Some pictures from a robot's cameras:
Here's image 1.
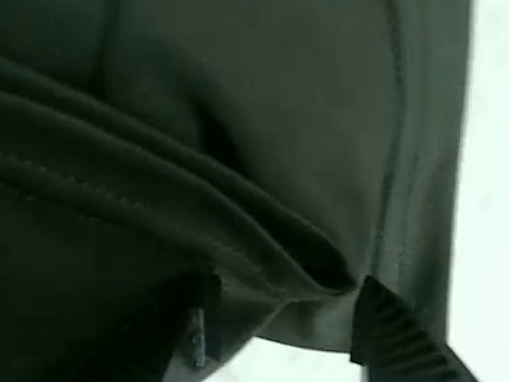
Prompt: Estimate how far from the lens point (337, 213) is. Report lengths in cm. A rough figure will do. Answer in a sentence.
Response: Seen from the camera, point (337, 213) lies at a depth of 13 centimetres.

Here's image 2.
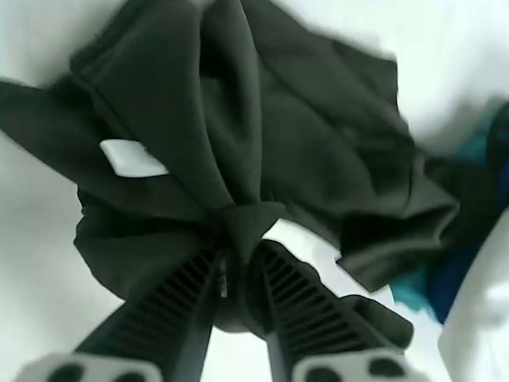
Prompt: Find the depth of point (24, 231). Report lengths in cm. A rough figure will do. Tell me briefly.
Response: Point (24, 231) has a depth from the camera of 24 centimetres.

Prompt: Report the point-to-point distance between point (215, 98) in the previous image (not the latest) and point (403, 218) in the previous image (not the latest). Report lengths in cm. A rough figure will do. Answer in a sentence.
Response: A straight line from point (215, 98) in the previous image (not the latest) to point (403, 218) in the previous image (not the latest) would be 5 centimetres long.

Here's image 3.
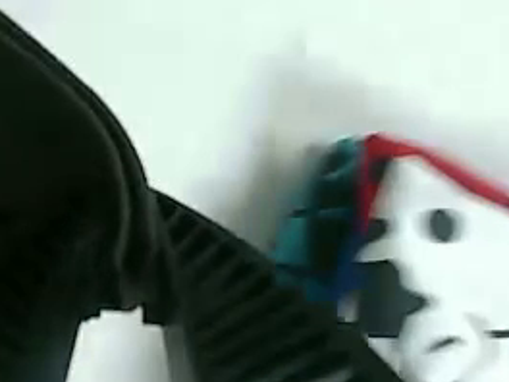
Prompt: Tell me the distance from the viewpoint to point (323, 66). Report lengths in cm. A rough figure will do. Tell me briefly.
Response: In camera coordinates, point (323, 66) has a depth of 32 centimetres.

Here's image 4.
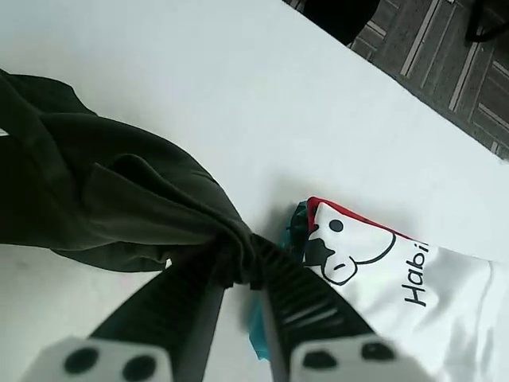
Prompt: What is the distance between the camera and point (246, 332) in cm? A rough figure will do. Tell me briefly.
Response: The depth of point (246, 332) is 31 centimetres.

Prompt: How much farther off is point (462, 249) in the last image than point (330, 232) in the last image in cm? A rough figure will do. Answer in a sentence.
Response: Point (462, 249) in the last image is farther from the camera than point (330, 232) in the last image by 11 centimetres.

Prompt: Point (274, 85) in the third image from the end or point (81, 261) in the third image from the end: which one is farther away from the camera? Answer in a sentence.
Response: Of point (274, 85) in the third image from the end and point (81, 261) in the third image from the end, the one farther from the camera is point (81, 261) in the third image from the end.

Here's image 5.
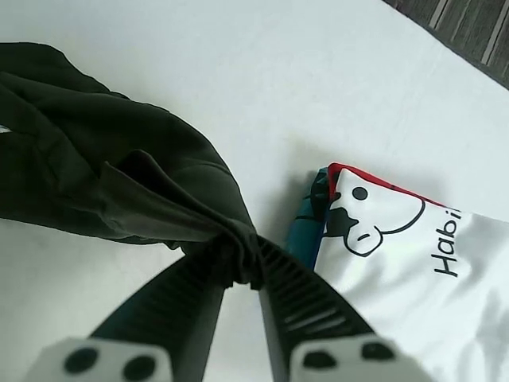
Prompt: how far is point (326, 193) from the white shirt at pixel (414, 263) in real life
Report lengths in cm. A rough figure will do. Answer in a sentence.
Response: Point (326, 193) lies at a distance from the white shirt at pixel (414, 263) of about 9 centimetres.

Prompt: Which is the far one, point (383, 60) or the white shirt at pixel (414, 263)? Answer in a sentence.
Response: Depth comparison of point (383, 60) and the white shirt at pixel (414, 263): the farther is point (383, 60).

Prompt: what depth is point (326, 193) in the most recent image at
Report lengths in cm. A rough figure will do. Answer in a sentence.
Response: Point (326, 193) in the most recent image is at a depth of 30 centimetres.

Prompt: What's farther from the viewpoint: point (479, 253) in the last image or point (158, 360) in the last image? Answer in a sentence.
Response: Of point (479, 253) in the last image and point (158, 360) in the last image, the one farther from the camera is point (479, 253) in the last image.

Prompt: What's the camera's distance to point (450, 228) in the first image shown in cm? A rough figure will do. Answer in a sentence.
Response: The picture puts point (450, 228) in the first image shown at a depth of 13 centimetres.

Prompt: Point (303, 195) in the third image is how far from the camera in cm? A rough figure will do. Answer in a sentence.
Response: The range from the camera to point (303, 195) in the third image is 31 centimetres.

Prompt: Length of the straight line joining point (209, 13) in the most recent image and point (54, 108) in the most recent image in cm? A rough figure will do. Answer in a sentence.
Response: Going straight from point (209, 13) in the most recent image to point (54, 108) in the most recent image covers 16 centimetres.

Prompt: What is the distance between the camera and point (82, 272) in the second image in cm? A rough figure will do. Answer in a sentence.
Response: The z-distance from the camera to point (82, 272) in the second image is 25 centimetres.

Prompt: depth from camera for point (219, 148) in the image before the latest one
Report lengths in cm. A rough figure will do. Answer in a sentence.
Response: Point (219, 148) in the image before the latest one is at a depth of 34 centimetres.

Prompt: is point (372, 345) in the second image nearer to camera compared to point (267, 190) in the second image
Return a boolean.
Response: true

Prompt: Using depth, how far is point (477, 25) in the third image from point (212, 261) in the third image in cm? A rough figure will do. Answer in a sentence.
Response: The segment joining point (477, 25) in the third image and point (212, 261) in the third image has a length of 25 centimetres.

